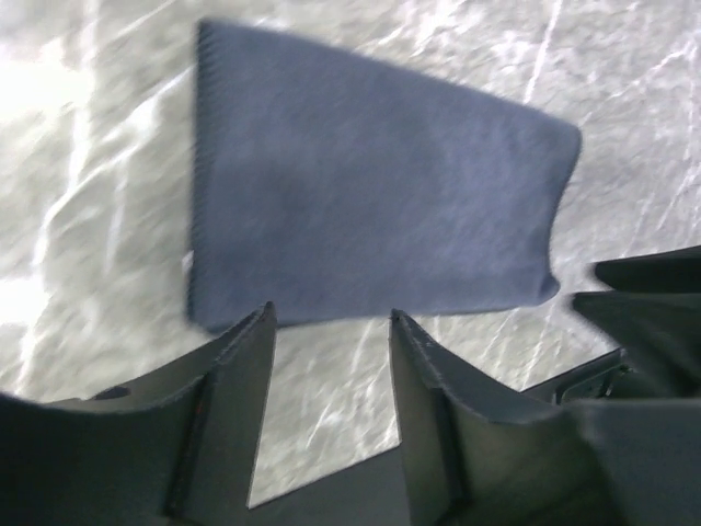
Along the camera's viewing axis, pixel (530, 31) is 33 centimetres out.
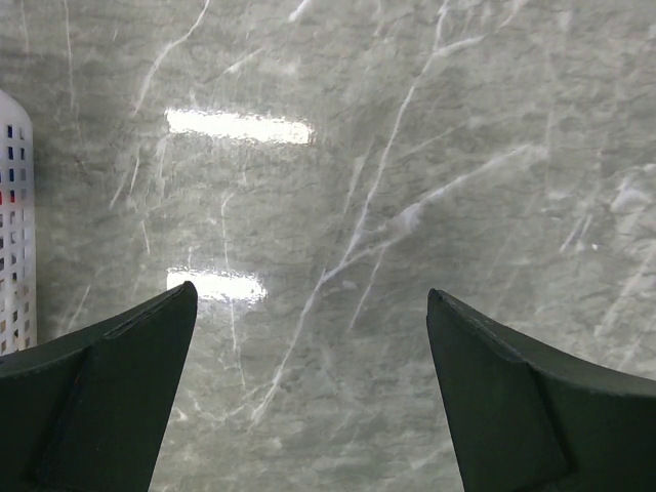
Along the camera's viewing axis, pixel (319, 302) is 25 centimetres out.
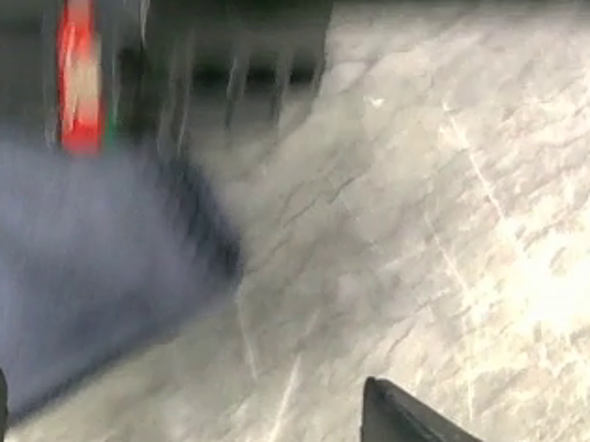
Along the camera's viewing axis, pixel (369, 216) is 23 centimetres out.
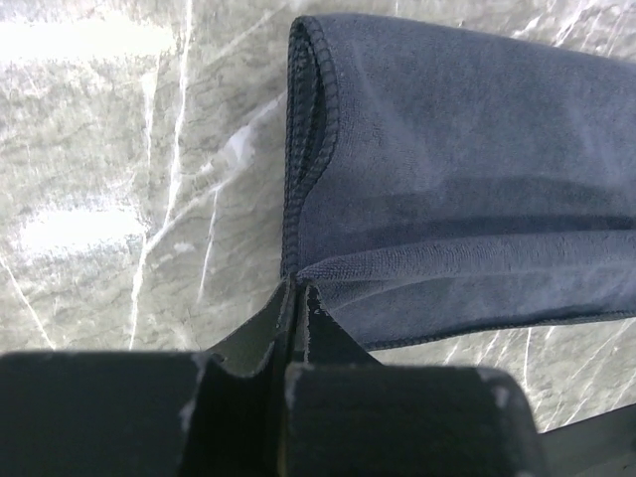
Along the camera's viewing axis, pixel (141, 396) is 3 centimetres out.
